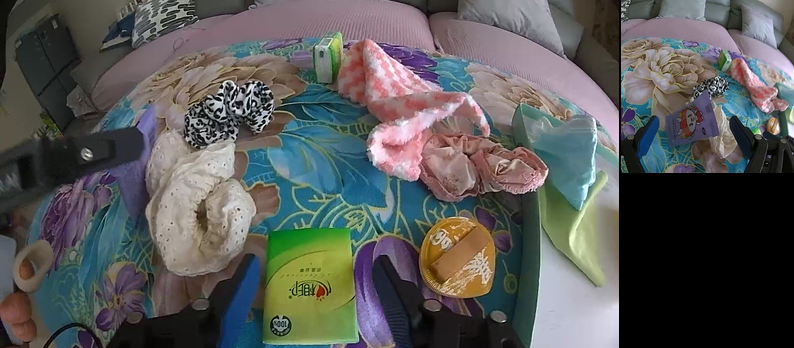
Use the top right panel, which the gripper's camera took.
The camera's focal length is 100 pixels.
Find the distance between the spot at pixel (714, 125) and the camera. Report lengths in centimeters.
11.0 centimeters.

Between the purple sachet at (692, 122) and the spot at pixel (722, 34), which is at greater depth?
The spot at pixel (722, 34).

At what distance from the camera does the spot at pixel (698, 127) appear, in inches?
4.7 inches.

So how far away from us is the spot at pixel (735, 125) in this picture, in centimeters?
9.9 centimeters.

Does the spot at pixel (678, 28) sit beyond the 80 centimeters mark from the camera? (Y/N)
N.

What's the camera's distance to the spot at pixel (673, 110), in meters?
0.190 meters.

